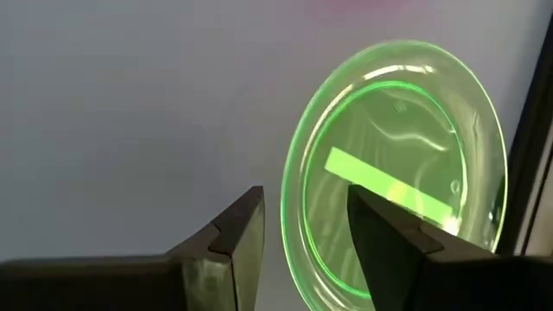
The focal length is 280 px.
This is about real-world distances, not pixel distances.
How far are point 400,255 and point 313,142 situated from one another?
7.2cm

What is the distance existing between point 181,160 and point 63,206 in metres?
0.041

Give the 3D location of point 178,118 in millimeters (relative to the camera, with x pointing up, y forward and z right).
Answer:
(14, 107, -36)

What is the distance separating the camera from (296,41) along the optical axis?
5.00 inches

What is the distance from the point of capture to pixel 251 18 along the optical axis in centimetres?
11.8

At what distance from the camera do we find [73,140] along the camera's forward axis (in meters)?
0.094

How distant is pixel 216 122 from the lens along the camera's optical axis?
11.3 centimetres

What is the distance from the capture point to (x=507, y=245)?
19.0 cm

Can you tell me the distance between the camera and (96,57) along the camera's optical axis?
3.77 inches

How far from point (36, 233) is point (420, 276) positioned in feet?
0.368

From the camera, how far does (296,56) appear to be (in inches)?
5.01

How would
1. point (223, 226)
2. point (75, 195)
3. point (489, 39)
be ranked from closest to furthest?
point (223, 226), point (75, 195), point (489, 39)

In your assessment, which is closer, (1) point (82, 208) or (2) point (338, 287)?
(1) point (82, 208)

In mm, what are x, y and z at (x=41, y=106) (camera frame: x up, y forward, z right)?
(16, 90, -74)

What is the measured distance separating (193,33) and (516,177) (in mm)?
232

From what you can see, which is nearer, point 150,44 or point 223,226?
point 223,226

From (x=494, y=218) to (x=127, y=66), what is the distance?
0.236m

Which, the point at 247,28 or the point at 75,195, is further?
the point at 247,28

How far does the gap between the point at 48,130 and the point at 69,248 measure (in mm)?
40

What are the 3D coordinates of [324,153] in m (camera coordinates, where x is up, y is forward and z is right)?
(0.001, 0.136, 0.024)

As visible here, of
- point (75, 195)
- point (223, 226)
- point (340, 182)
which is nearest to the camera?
point (223, 226)

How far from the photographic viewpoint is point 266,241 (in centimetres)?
12.5

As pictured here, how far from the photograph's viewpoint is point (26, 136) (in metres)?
0.089
